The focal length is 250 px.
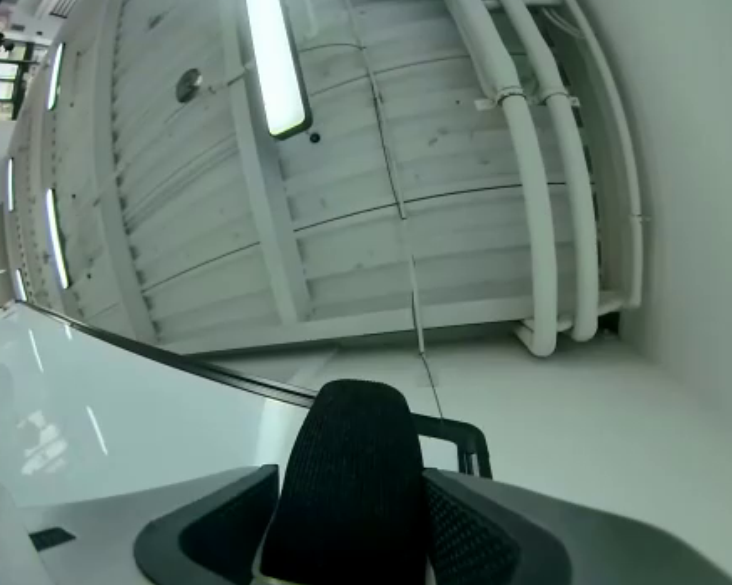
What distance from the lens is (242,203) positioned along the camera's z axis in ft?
4.842

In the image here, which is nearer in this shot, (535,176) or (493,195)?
(535,176)

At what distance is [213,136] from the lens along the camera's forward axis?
1.429 meters

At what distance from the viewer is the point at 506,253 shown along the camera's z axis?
1.199m

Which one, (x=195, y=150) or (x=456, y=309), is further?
(x=195, y=150)

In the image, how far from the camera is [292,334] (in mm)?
1321

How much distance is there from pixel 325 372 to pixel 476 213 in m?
1.063

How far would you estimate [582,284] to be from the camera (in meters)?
0.794

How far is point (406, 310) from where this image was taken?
116.3 centimetres

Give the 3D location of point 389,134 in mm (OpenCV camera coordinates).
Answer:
(124, -803, 1221)

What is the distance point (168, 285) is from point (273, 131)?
62.25 inches

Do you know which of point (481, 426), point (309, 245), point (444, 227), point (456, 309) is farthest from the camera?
point (309, 245)

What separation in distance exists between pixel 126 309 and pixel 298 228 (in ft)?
5.926

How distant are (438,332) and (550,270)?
635 millimetres

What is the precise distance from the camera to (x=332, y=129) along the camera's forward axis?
1276 mm

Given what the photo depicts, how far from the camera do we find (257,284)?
1.560 m

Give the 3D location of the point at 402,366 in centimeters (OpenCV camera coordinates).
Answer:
(16.4, 31.9, 106.4)
